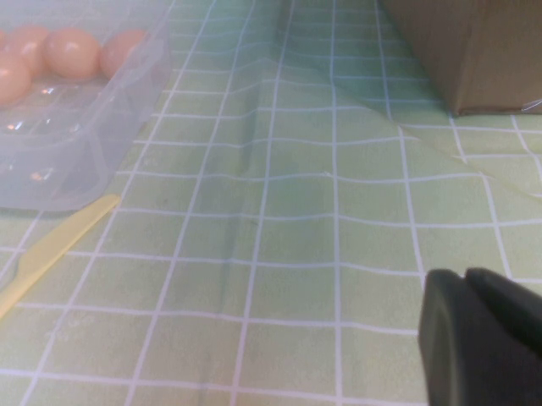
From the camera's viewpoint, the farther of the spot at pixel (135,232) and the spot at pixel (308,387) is the spot at pixel (135,232).
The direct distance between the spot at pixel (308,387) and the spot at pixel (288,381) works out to 9 mm.
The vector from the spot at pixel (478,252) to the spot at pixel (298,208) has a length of 107 mm.
